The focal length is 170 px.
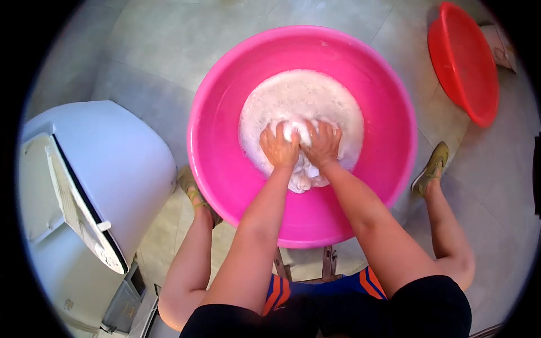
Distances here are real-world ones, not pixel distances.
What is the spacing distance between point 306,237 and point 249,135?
0.316m

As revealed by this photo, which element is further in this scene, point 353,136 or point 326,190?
point 326,190

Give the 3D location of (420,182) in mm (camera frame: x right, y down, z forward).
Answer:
(528, 27, 506)

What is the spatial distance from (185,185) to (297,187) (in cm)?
38.4

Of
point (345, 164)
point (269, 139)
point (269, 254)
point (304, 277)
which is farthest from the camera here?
point (304, 277)

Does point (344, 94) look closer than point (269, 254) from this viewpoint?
No

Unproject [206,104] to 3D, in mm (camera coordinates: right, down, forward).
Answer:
(-140, -130, 275)

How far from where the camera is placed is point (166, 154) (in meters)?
0.489

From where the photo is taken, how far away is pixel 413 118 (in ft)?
0.821

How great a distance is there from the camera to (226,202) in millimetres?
379

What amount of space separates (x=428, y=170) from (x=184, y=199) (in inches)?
38.16

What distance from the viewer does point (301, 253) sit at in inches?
29.48

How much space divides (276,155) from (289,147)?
4.3 centimetres

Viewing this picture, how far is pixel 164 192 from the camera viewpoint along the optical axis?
18.56 inches

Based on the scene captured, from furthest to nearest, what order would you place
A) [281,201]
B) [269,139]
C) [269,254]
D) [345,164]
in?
[345,164] → [269,139] → [281,201] → [269,254]

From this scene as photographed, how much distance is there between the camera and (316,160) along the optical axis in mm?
451

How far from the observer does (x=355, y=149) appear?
1.548ft

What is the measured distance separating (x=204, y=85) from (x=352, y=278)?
0.579 m

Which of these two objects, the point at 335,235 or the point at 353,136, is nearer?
the point at 335,235

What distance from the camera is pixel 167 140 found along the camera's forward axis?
494mm

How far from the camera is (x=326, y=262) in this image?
0.545m

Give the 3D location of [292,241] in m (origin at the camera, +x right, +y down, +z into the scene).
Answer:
(0.024, 0.162, 0.403)

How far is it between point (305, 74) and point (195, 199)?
507mm
